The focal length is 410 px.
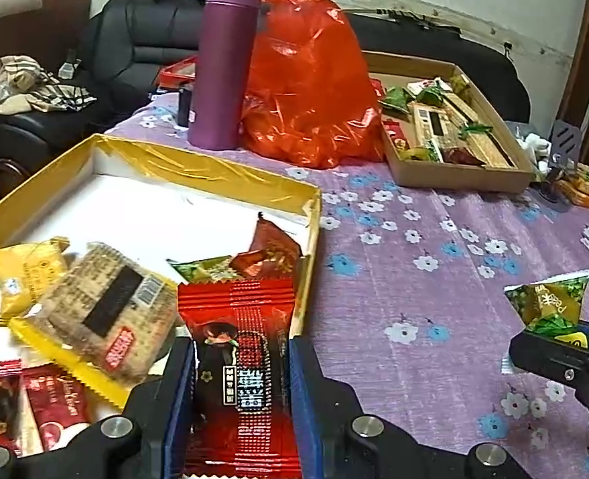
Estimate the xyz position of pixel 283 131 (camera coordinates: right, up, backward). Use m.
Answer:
(-0.012, 0.125, -0.469)

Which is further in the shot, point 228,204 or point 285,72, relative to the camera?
point 285,72

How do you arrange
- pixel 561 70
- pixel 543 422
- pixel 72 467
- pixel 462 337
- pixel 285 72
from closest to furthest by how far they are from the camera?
1. pixel 72 467
2. pixel 543 422
3. pixel 462 337
4. pixel 285 72
5. pixel 561 70

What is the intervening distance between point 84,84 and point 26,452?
1578mm

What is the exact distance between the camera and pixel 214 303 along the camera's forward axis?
4.84 inches

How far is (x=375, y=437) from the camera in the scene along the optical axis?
0.076 m

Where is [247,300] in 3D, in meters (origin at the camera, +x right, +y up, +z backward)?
(-0.014, -0.019, -0.125)

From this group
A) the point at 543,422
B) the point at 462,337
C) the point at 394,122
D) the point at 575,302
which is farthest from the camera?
the point at 394,122

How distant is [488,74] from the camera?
1493 mm

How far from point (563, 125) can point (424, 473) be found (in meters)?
0.648

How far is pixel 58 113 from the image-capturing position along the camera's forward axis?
1133mm

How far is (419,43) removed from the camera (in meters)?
1.496

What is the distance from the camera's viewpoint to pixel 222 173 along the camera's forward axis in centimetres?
37.1

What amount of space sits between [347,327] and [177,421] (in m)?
0.220

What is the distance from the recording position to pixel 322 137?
1.593 ft

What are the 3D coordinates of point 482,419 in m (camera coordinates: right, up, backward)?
(0.130, -0.120, -0.240)

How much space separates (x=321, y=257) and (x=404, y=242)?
0.095m

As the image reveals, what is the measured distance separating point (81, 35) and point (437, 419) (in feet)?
6.133

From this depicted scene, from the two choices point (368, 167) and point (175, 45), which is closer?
point (368, 167)

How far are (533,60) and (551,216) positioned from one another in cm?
161.9

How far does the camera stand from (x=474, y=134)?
21.21 inches

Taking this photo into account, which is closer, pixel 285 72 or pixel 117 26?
pixel 285 72

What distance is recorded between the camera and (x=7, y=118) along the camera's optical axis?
1024 millimetres
